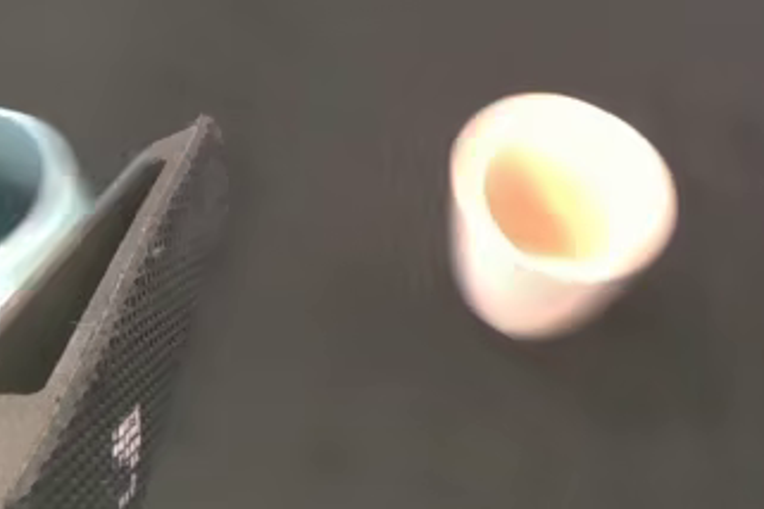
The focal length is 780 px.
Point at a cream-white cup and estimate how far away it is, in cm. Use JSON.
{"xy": [565, 205], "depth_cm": 36.8}
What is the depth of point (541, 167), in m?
0.349
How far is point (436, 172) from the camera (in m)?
0.417
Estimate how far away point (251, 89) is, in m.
0.433
